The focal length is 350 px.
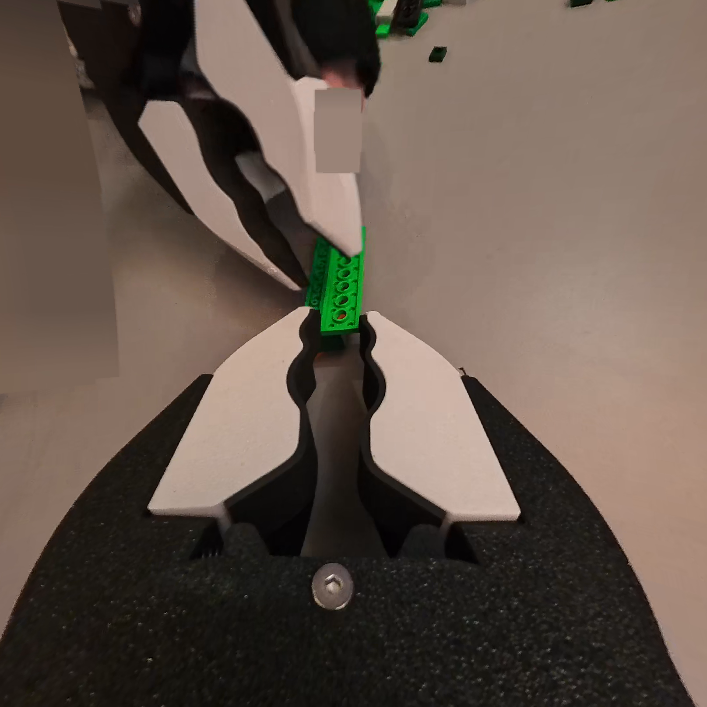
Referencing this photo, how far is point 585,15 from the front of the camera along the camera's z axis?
0.189 metres

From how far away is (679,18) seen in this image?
17.5cm

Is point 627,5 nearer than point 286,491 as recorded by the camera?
No

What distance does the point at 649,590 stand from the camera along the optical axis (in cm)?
11.2

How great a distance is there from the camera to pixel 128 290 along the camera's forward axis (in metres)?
0.199

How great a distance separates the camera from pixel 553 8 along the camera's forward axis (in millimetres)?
196

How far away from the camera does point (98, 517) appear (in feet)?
0.197

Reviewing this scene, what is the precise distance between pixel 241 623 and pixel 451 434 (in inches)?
2.04

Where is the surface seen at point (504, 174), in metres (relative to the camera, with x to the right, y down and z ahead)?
(0.071, -0.085, 0.169)

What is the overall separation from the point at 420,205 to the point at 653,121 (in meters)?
0.106

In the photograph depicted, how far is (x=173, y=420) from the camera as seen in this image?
0.079 metres

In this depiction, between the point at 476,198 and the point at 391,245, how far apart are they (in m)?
0.045

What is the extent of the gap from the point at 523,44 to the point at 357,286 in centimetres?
17.2

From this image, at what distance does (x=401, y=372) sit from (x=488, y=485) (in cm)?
3.6

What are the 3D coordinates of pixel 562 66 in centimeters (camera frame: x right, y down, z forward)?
(10.6, -14.7, 18.2)

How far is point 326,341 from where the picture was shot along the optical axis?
0.151m

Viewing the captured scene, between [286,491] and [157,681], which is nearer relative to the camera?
[157,681]

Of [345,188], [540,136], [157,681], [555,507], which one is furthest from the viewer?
[540,136]

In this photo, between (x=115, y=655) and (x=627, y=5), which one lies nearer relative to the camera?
(x=115, y=655)

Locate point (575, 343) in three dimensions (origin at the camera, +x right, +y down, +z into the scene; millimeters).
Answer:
(83, -4, 138)

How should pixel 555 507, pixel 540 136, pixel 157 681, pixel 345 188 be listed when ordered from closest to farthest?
pixel 157 681 → pixel 555 507 → pixel 345 188 → pixel 540 136

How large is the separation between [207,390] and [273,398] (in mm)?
17

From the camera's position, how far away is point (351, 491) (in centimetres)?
13.8
